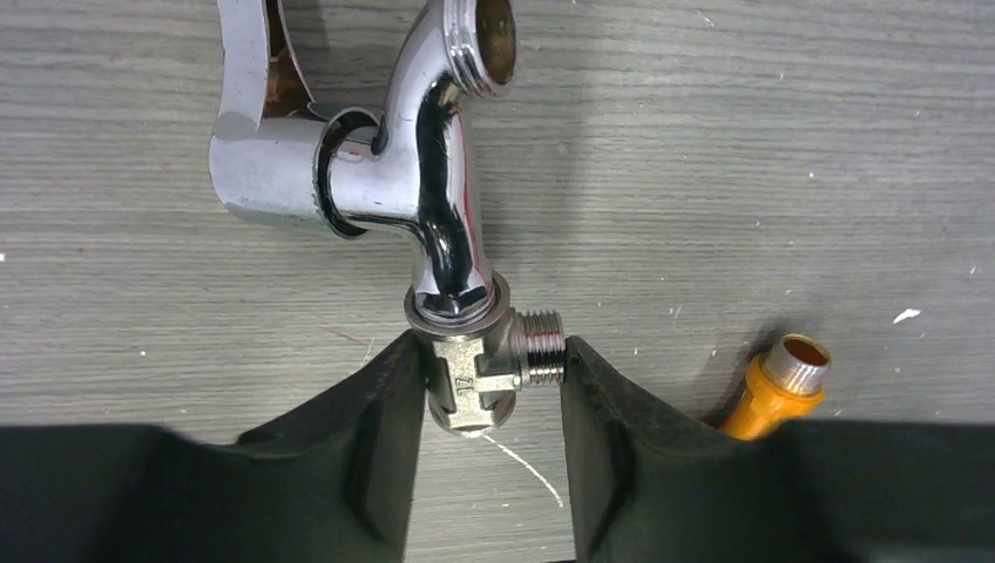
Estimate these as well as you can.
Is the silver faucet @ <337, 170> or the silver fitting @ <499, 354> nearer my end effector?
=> silver fitting
